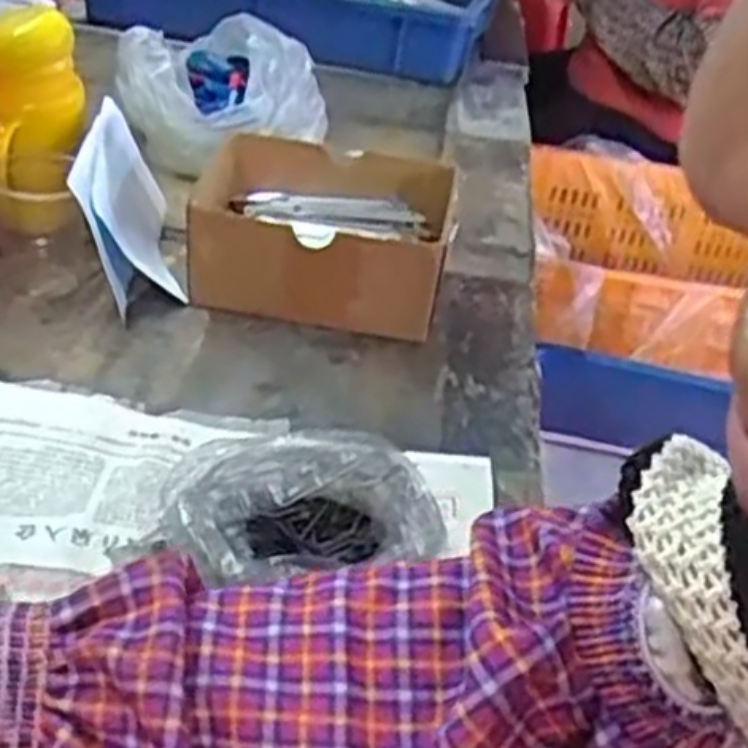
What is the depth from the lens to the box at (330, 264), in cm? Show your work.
Opposite edges: (186, 217), (446, 256)
Real span across the line of sight ~ 17.2 cm
Span in pixels = sqrt((446 - 186)**2 + (256 - 217)**2) = 263 px
Focal length ~ 1080 px
Distance from the camera = focal length * real span / span in pixels = 1080 * 17.2 / 263 = 70.6 cm
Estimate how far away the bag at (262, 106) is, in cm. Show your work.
Opposite edges: (116, 97), (324, 97)
Real span across the line of sight ~ 17.4 cm
Span in pixels = 324 - 116 = 208 px
Distance from the camera = focal length * real span / span in pixels = 1080 * 17.4 / 208 = 90.3 cm
